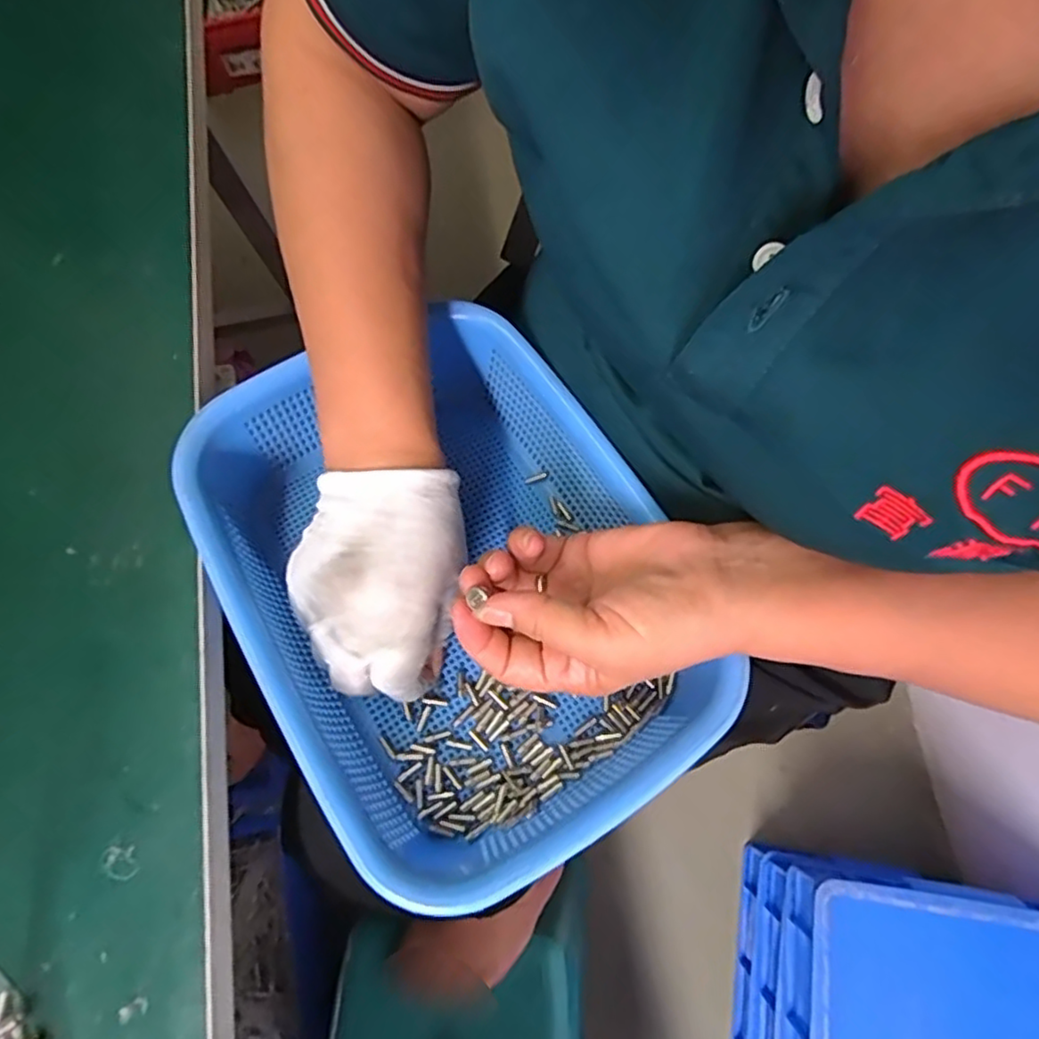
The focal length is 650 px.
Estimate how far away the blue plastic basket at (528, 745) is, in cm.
35.6
